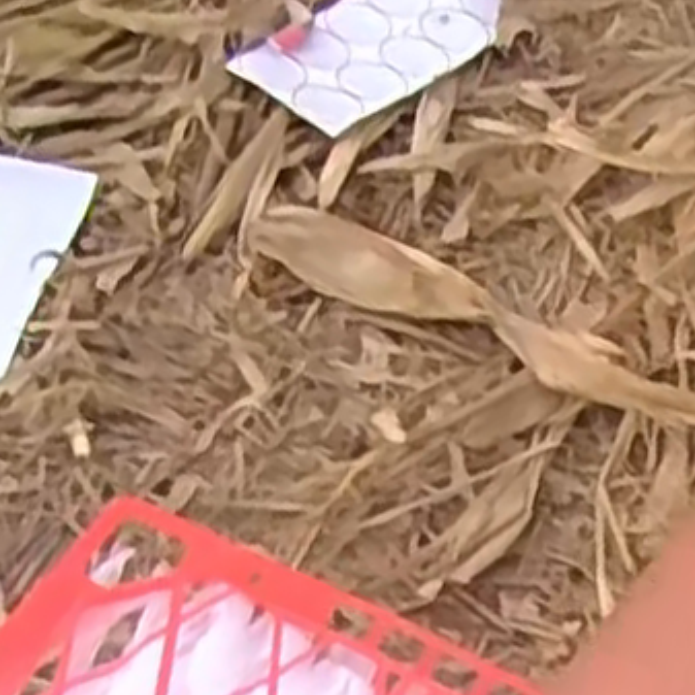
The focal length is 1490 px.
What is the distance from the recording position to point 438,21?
1001 millimetres

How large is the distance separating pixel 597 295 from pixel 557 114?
0.152m

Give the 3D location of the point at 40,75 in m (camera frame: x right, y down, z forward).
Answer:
(-0.205, -0.182, 0.996)

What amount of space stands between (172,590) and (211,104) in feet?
1.548

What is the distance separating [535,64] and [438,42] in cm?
6.7

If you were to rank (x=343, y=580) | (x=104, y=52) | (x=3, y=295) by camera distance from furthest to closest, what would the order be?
(x=104, y=52) > (x=3, y=295) > (x=343, y=580)

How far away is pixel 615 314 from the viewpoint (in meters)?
0.847

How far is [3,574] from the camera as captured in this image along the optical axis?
758 millimetres

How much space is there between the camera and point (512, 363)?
85.9cm

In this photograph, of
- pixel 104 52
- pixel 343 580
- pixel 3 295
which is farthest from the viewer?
pixel 104 52

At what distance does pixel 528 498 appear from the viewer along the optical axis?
780mm

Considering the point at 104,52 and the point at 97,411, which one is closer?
the point at 97,411

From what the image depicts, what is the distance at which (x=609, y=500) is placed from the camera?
31.43 inches

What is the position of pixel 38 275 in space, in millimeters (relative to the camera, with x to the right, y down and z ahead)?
(-181, -43, 881)

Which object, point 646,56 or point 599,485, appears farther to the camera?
point 646,56

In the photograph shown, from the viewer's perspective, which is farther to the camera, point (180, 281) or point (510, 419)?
point (180, 281)

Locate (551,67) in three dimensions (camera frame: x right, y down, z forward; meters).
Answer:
(0.137, -0.188, 0.989)

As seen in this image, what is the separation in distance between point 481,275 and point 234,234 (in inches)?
6.07

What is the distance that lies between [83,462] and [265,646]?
26.9 centimetres

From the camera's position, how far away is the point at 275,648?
1.800 feet

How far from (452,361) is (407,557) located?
140 mm

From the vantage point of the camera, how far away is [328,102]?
3.152 ft

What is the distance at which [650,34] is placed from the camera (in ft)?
3.215
